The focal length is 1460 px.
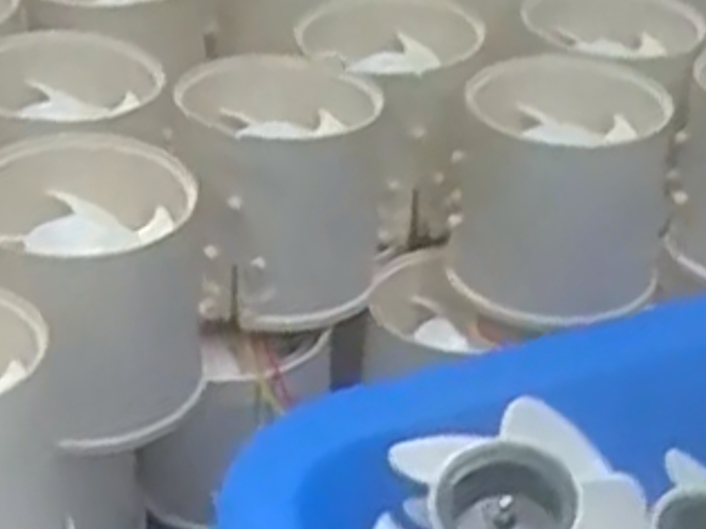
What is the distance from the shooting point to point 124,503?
0.367 metres

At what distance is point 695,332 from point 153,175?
0.413 feet

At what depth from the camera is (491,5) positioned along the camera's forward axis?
1.467ft

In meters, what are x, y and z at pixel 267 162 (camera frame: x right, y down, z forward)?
(-0.020, -0.024, 0.340)

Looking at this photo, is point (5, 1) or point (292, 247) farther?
point (5, 1)

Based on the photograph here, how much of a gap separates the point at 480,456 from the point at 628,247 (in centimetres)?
15.1

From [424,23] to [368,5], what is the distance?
0.071 ft

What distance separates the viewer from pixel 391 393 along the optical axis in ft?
0.889

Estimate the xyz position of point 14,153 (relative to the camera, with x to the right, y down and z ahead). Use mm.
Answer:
(-76, -25, 328)

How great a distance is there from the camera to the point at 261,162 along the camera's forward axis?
34.0 centimetres

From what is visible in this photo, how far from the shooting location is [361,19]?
0.412 metres

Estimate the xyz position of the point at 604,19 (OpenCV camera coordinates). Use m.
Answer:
(0.073, -0.071, 0.429)

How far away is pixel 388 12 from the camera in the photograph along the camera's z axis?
0.415 m

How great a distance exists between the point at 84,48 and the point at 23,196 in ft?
0.250

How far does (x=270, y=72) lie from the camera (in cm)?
37.8

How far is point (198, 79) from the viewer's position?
36.8 cm

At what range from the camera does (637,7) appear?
1.407ft

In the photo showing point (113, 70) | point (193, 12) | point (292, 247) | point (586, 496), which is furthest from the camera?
point (193, 12)

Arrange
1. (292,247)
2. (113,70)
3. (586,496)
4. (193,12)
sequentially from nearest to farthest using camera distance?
(586,496), (292,247), (113,70), (193,12)

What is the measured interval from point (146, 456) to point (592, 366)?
13.0 centimetres

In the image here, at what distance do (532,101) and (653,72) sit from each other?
0.034 metres

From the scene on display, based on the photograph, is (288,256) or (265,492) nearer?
(265,492)

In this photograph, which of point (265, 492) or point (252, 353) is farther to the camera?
point (252, 353)
